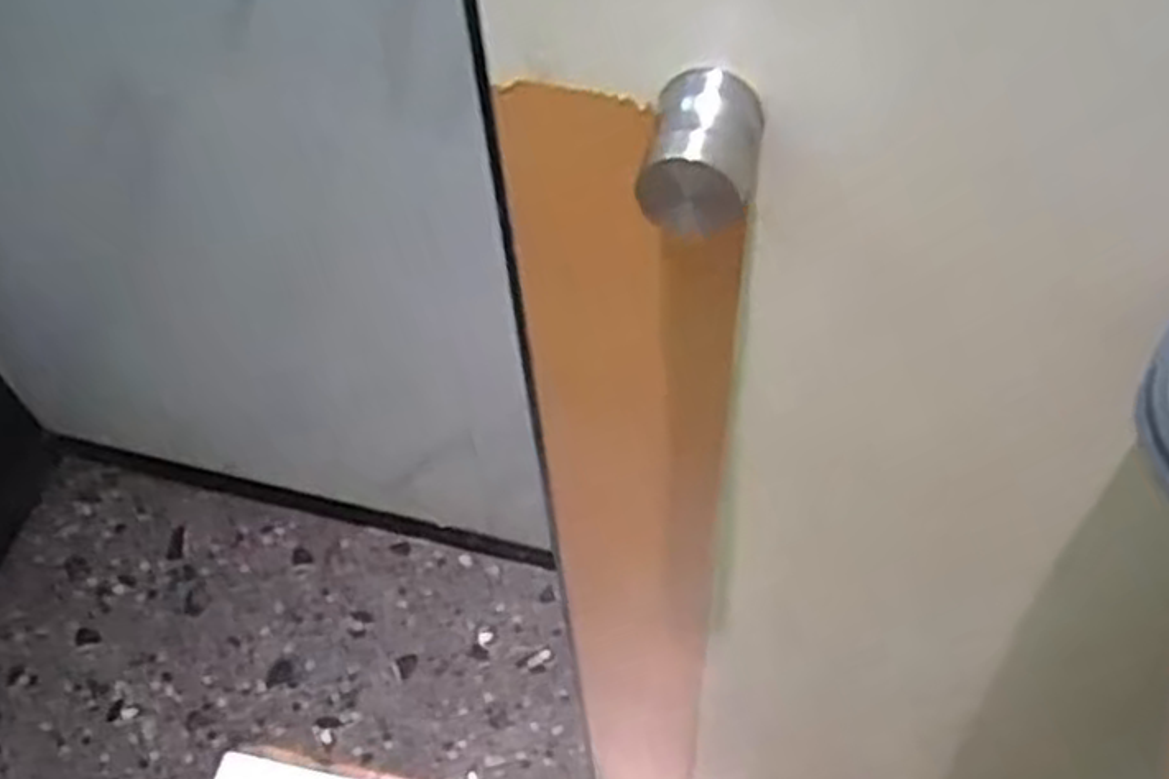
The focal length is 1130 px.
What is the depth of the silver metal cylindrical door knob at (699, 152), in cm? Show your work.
Edge pixels: (696, 67), (696, 237)
Actual span ≈ 6.0 cm
Span in the image = 237 - 67 = 170 px
Depth = focal length · actual span / span in the image = 1130 · 6.0 / 170 = 39.9 cm
